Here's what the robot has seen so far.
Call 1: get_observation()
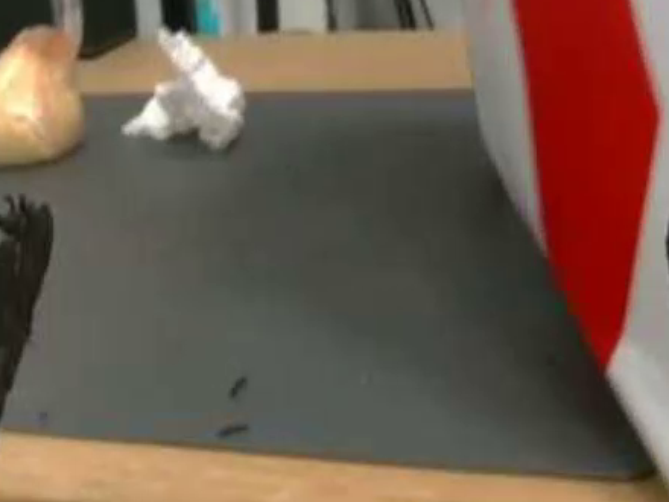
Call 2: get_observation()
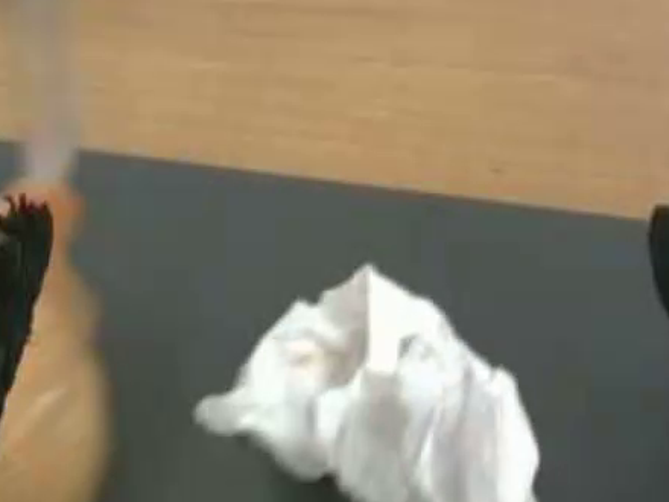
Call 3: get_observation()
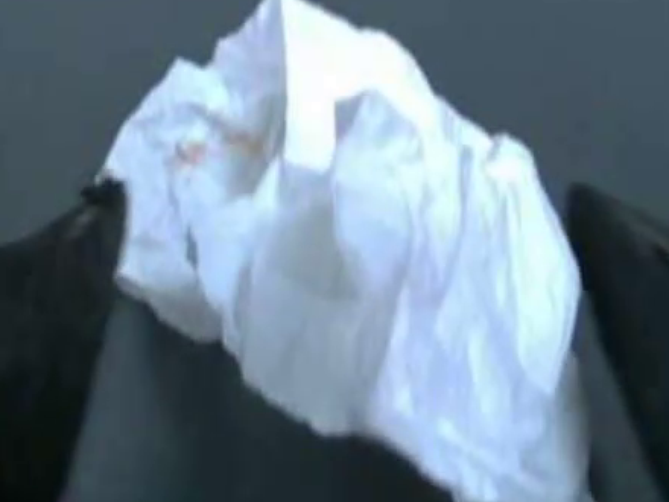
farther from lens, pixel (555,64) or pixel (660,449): pixel (555,64)
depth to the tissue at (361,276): 95mm
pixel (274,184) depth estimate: 105mm
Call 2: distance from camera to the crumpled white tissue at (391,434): 175mm
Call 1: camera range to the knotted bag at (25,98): 470mm
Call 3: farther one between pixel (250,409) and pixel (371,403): pixel (250,409)
